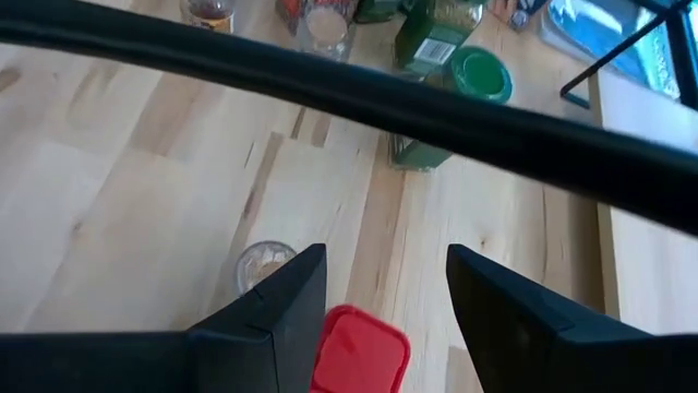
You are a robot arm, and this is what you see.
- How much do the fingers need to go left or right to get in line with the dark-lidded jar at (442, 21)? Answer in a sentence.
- The side-to-side move that centers the gripper on the dark-lidded jar at (442, 21) is 54 millimetres right.
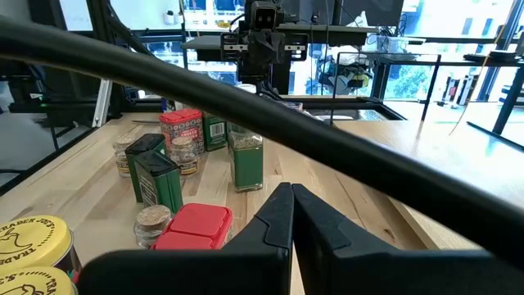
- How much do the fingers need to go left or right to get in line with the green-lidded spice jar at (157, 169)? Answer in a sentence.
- The side-to-side move that centers the gripper on the green-lidded spice jar at (157, 169) is 133 millimetres left.
